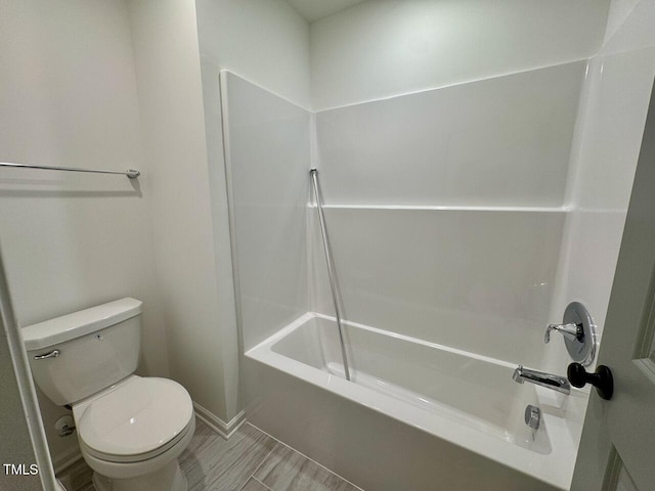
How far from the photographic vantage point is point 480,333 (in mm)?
1526

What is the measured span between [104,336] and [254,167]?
1077mm

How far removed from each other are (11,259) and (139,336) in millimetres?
596

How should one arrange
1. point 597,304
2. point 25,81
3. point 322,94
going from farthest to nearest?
point 322,94, point 25,81, point 597,304

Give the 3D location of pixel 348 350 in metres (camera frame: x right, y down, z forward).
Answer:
(0.15, 0.75, 1.92)

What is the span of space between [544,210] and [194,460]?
7.02ft

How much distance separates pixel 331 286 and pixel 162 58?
62.4 inches

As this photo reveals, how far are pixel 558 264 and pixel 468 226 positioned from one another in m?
0.44

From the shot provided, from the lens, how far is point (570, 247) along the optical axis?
1250 millimetres

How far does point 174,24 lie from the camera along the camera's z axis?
4.00 feet

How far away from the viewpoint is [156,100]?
1.38 metres

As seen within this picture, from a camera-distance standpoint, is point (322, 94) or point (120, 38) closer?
point (120, 38)

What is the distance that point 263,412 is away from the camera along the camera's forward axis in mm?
1487

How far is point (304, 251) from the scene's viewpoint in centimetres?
197

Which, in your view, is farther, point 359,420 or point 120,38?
point 120,38

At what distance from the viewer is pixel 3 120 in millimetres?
1045

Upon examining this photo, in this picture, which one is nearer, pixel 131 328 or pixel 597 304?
pixel 597 304

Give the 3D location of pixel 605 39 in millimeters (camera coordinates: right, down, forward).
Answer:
(1171, -869, 1130)

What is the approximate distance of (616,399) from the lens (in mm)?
519

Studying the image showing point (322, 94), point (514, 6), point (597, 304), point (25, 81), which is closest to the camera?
point (597, 304)

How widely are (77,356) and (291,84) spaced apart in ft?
5.99

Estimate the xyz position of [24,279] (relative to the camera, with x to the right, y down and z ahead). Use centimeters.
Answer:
(-129, 15, 114)

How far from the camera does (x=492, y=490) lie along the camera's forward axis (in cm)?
91
